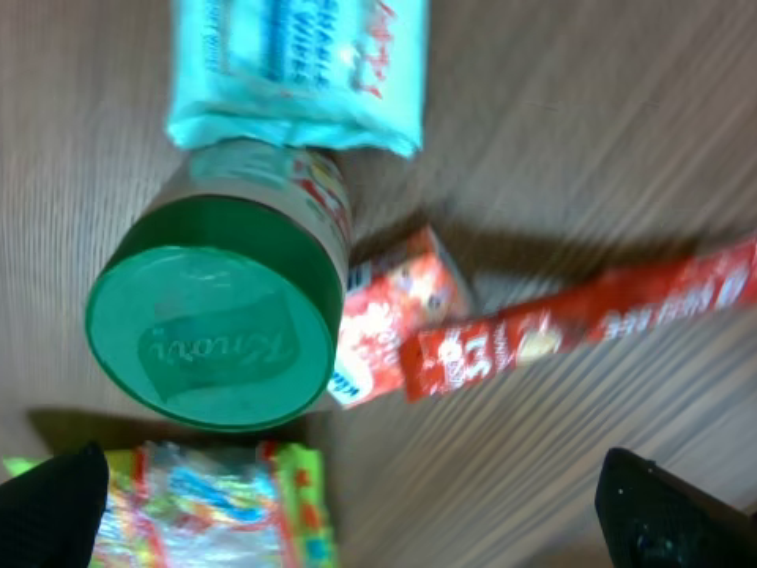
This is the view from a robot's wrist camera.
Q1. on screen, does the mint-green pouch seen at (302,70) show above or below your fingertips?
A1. above

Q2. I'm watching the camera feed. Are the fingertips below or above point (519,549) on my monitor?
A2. above

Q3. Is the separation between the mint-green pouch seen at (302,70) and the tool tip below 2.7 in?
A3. no

